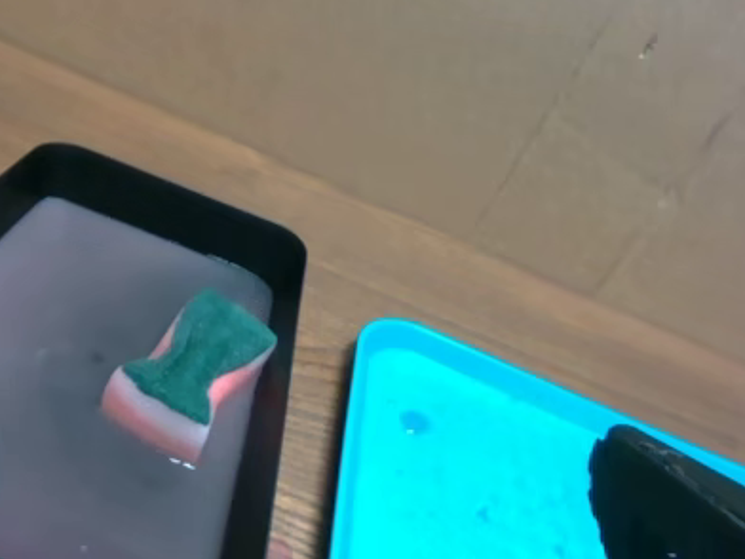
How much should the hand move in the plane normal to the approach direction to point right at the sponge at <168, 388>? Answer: Left 5.8 cm, then down 11.8 cm.
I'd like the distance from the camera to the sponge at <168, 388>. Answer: 28.6 cm.
